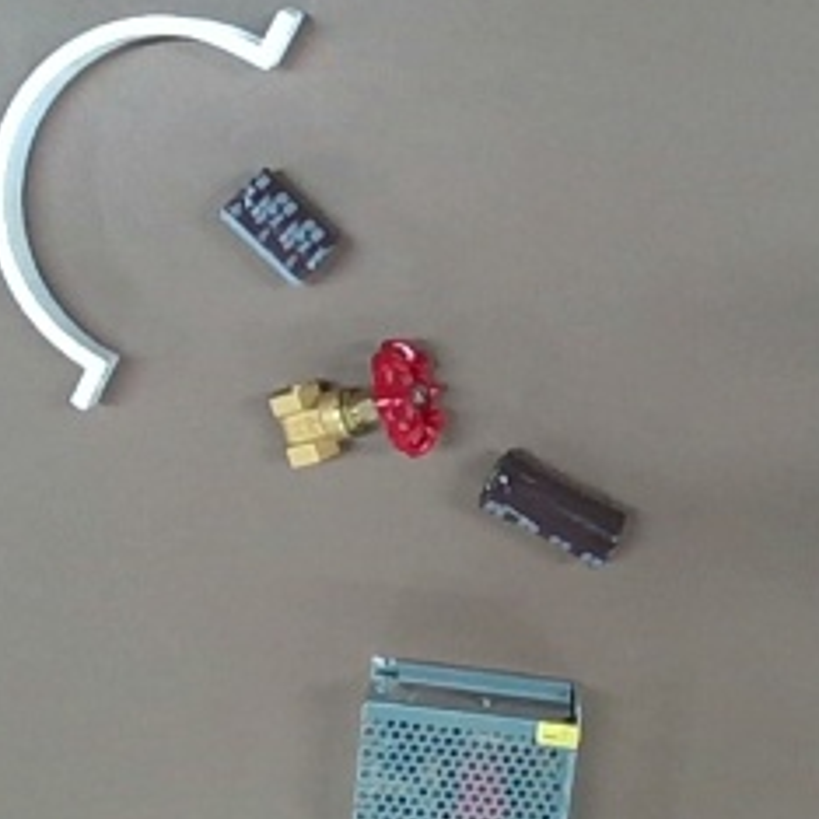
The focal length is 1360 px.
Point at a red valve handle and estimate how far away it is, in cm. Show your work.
Location: (404, 376)
Edges: (407, 344), (407, 453)
Span in pixels = 453 − 344 = 109 px
Real span ≈ 4.7 cm
Depth = focal length × real span / span in pixels = 1360 × 4.7 / 109 = 58.6 cm
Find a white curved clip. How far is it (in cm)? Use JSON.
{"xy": [264, 50], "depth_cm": 57.7}
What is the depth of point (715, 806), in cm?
65.5
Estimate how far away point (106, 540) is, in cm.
65.0
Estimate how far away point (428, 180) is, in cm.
60.5
